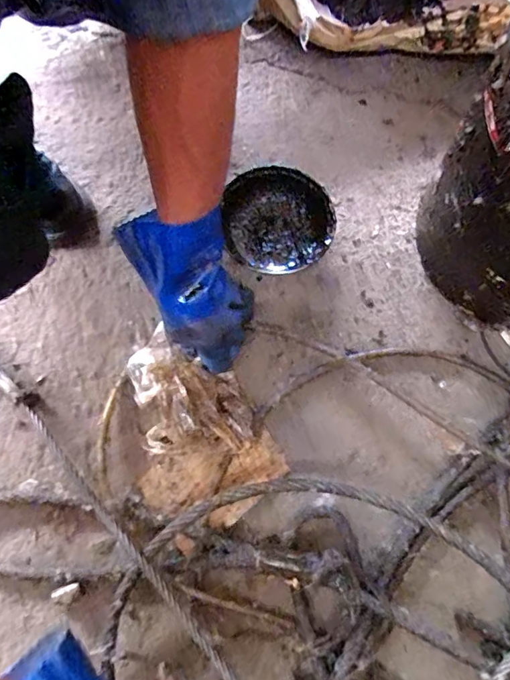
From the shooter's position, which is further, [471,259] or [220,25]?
[471,259]

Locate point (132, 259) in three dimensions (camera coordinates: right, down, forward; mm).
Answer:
(-129, -84, 488)

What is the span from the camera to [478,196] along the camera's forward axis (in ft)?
1.431

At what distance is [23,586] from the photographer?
51.0 cm

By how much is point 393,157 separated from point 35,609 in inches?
28.56

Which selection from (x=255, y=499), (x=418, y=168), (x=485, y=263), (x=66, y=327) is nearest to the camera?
(x=485, y=263)

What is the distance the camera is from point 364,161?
0.665 meters

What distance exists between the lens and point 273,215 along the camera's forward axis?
61.6 centimetres

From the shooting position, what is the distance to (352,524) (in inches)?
20.95

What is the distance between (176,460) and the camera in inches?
21.42

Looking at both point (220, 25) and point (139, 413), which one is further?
point (139, 413)

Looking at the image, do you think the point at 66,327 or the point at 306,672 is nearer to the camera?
the point at 306,672

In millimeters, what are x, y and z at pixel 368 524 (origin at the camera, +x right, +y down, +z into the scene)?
(129, 210, 529)

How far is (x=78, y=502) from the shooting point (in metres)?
0.524

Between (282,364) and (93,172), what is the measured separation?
37.8 centimetres

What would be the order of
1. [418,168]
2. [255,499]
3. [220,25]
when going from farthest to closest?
[418,168], [255,499], [220,25]

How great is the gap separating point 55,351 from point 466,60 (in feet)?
2.315

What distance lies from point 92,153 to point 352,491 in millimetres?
565

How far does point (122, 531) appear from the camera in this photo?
1.618 ft

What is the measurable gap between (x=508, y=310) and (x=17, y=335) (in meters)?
0.592

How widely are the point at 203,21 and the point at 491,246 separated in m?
0.328

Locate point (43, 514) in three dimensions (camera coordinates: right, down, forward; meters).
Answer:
(-0.245, 0.201, 0.535)

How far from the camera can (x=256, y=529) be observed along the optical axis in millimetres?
527
